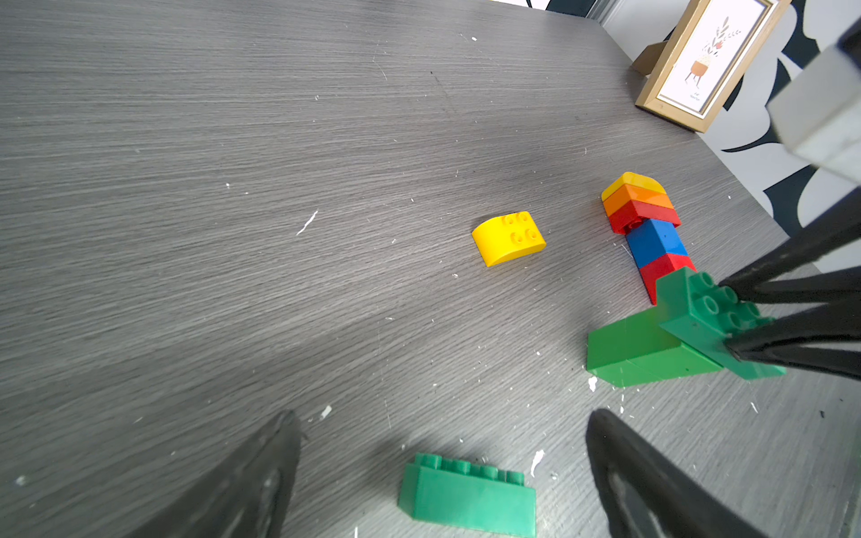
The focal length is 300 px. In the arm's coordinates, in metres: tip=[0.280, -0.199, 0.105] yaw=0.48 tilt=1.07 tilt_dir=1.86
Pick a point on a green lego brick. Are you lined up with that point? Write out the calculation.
Green lego brick: at (704, 314)
Going straight down, the gripper lands at: (384, 443)
Gap right in the image ≈ 0.140 m
Gap up in the image ≈ 0.052 m
Image right, in the arm's axes = (cos(yaw), sin(yaw)) = (cos(0.48), sin(0.48)) = (0.887, 0.462)
Image up, in the arm's axes = (-sin(yaw), cos(yaw)) = (-0.462, 0.887)
Move = gap right · image right + gap up · image up = 0.140 · (0.887, 0.462) + 0.052 · (-0.462, 0.887) = (0.100, 0.111) m
Target = tip + move = (0.280, -0.199) + (0.100, 0.111) = (0.380, -0.088) m
Distance to move = √(0.100² + 0.111²) = 0.149 m
Lined up (within 0.02 m)? 0.149 ≥ 0.02, so no
